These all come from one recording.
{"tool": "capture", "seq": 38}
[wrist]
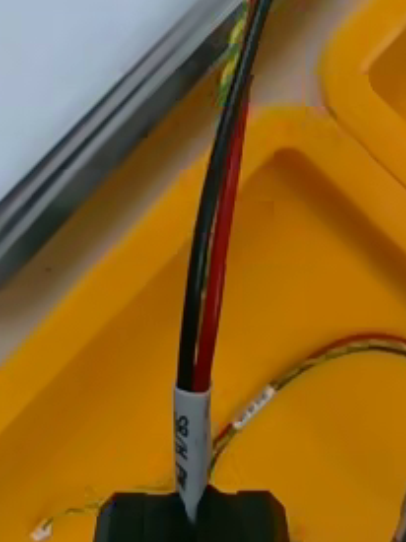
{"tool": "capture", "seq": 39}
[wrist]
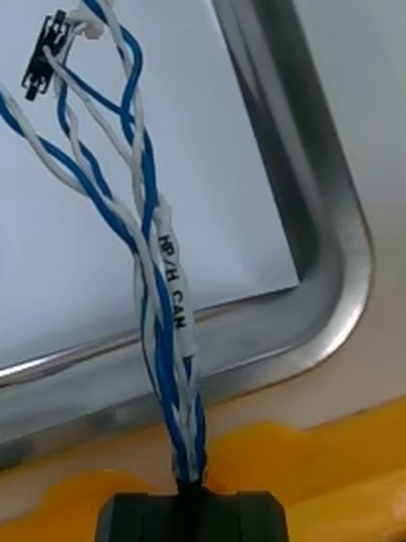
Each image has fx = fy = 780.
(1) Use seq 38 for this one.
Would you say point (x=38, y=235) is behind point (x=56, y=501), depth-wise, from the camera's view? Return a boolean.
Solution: false
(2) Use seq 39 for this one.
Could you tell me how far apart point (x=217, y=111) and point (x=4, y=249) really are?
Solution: roughly 8.9 cm
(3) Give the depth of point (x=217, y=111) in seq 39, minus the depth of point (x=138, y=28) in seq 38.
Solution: -4.5 cm
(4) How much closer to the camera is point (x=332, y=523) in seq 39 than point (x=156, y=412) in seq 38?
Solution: 11.3 cm
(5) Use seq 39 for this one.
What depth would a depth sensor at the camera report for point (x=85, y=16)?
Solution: roughly 24.8 cm
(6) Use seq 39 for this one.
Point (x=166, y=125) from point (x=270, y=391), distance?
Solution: roughly 10.6 cm
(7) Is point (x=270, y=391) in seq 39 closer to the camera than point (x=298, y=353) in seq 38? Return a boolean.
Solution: true
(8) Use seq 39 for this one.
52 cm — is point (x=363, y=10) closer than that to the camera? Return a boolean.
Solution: true
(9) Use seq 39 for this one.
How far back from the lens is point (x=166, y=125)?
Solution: roughly 26.2 cm
